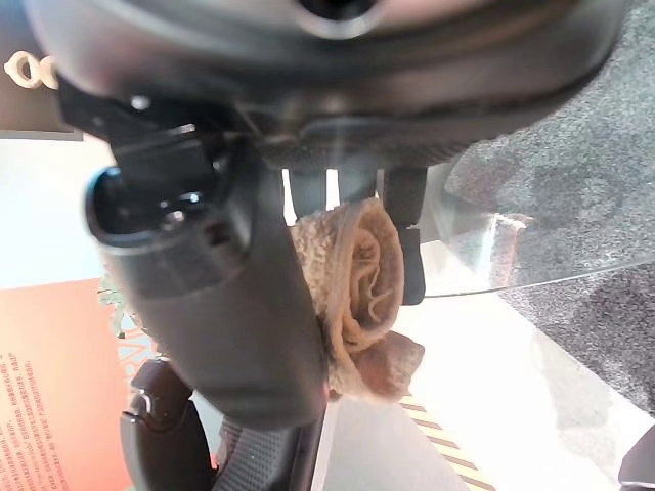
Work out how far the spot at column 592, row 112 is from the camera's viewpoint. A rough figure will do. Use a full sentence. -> The camera sees the spot at column 592, row 112 at a depth of 51 centimeters.
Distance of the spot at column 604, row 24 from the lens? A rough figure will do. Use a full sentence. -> The photo places the spot at column 604, row 24 at a depth of 5 centimeters.
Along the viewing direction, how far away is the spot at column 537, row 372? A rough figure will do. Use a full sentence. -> Measured from the camera, the spot at column 537, row 372 is 60 centimeters away.
